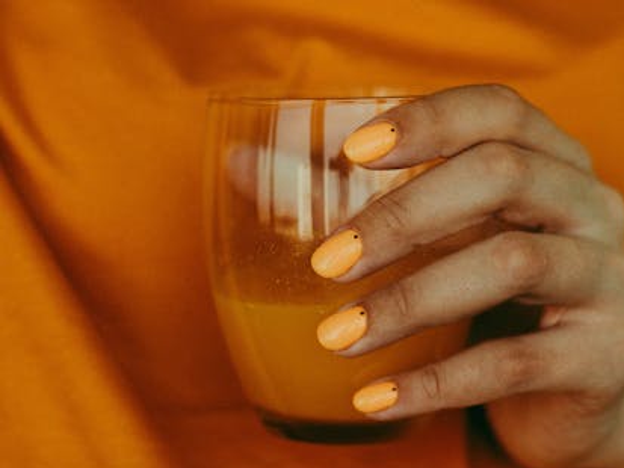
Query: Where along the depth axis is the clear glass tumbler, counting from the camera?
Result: Approximately 425 mm
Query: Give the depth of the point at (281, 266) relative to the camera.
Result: Approximately 424 mm
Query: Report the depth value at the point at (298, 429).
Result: Approximately 457 mm
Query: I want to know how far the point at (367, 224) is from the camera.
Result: Approximately 405 mm
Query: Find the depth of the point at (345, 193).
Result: Approximately 419 mm
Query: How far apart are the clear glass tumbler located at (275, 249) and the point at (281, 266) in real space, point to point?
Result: Approximately 5 mm
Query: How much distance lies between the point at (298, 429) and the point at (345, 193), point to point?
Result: Approximately 78 mm
